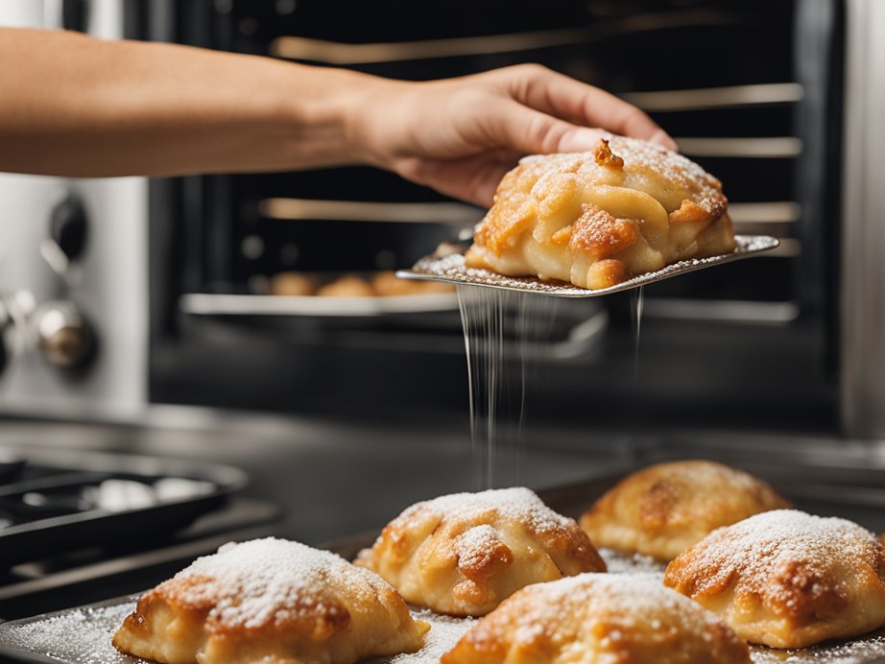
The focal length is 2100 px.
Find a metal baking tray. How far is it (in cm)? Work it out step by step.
Position in the image: (534, 285)
Opposite edges: (397, 274), (778, 243)
Size in the image = sqrt((778 - 397)^2 + (274 - 243)^2) = 382 px
Physical size ≈ 15.5 cm
Depth = focal length * physical size / size in the image = 2100 * 15.5 / 382 = 85.2 cm
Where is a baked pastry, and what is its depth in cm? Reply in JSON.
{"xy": [596, 652], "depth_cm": 70.6}
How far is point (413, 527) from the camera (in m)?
0.879
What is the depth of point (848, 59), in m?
1.071
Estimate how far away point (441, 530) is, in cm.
86.8
